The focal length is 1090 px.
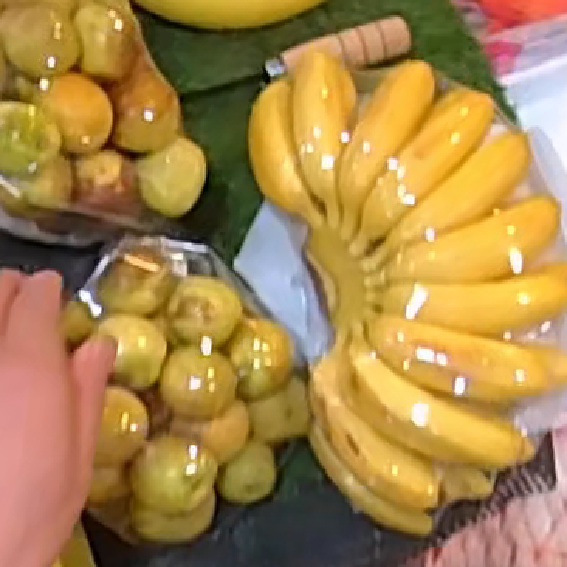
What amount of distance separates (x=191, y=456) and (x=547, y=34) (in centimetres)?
81.4

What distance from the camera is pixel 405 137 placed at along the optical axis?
0.56 meters

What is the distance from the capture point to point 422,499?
52.2cm

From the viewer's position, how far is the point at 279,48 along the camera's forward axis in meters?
0.73

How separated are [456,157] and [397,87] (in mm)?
51

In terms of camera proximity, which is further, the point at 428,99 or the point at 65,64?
the point at 428,99

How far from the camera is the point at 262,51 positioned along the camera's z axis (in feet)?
2.40

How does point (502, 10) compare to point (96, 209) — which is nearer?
point (96, 209)

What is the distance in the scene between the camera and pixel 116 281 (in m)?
0.54

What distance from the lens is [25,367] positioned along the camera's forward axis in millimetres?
393

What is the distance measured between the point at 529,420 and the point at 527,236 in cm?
9.9

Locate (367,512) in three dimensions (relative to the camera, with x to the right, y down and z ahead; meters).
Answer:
(0.047, 0.128, 0.605)

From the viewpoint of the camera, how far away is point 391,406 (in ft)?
1.77

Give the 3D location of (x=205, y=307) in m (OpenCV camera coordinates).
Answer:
(-0.039, 0.012, 0.540)

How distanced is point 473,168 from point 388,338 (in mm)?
100

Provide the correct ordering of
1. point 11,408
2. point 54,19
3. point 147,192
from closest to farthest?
point 11,408 → point 54,19 → point 147,192

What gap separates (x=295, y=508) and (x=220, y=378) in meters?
0.12

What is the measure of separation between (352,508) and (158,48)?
1.076 ft

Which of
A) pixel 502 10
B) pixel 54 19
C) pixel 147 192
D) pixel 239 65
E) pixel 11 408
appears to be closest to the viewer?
pixel 11 408

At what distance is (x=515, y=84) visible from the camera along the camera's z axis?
1230 millimetres

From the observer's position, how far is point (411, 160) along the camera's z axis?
0.55 metres

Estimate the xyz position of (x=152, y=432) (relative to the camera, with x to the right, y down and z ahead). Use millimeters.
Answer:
(-65, 74, 539)

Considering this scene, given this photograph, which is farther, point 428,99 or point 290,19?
point 290,19
